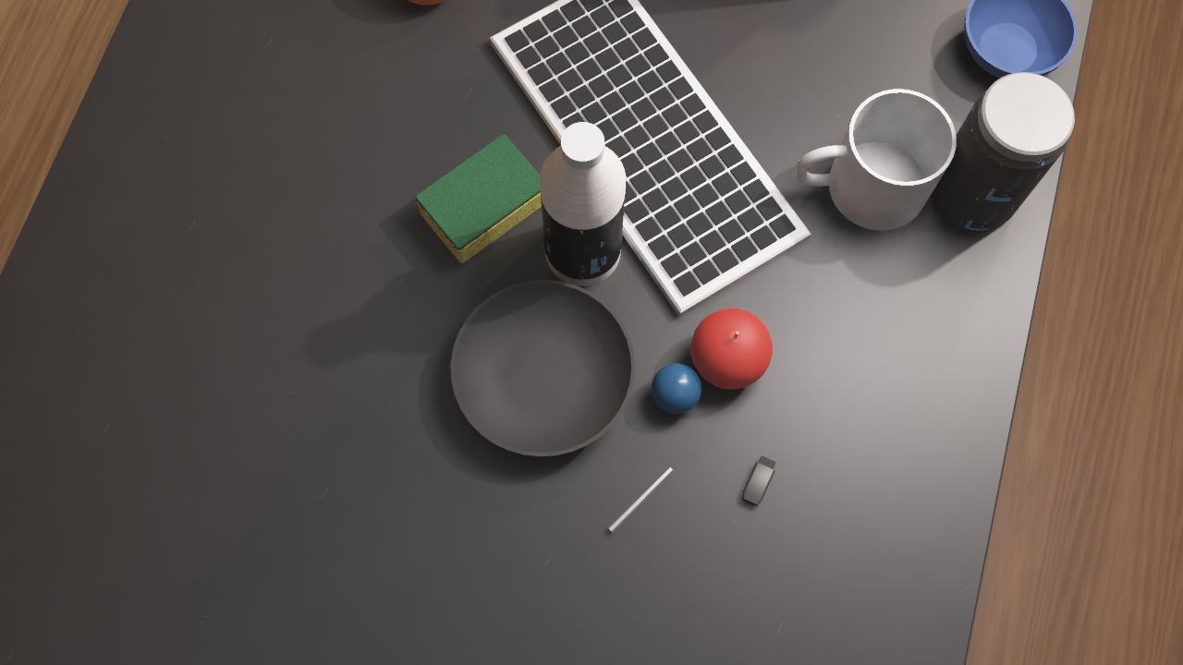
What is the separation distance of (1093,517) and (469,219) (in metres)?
1.193

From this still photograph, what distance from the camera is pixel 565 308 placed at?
1042 millimetres

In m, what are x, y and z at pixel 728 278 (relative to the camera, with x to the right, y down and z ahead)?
(0.112, -0.044, 1.051)

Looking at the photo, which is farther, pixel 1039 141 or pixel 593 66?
pixel 593 66

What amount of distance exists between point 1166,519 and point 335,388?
1.322 m

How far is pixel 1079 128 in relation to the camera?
6.666 feet

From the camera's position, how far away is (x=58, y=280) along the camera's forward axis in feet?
3.485

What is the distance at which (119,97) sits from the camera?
111.6 cm

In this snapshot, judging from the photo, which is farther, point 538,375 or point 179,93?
point 179,93

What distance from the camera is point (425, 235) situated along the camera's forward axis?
3.532 feet

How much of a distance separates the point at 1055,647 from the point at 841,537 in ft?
3.091

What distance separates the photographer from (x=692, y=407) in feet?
3.319

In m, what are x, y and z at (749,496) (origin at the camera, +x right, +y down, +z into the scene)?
(0.123, 0.128, 1.001)

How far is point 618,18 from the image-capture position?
112.7 centimetres

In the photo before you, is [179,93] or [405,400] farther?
[179,93]

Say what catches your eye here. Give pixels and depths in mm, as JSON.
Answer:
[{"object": "mug", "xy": [891, 150], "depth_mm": 1099}]

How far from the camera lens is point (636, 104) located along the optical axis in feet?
3.600

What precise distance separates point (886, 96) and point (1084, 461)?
3.397 ft
